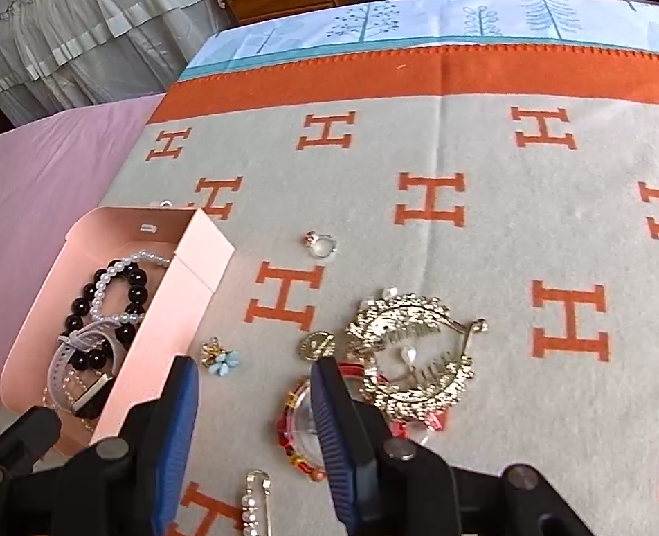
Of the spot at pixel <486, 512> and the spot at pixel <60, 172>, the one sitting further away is the spot at pixel <60, 172>.
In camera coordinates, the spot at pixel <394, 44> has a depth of 38 cm.
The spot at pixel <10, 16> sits 116 cm from the camera.
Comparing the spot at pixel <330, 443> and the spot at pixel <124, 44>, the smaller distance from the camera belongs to the spot at pixel <330, 443>.
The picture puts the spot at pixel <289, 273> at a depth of 27 cm.
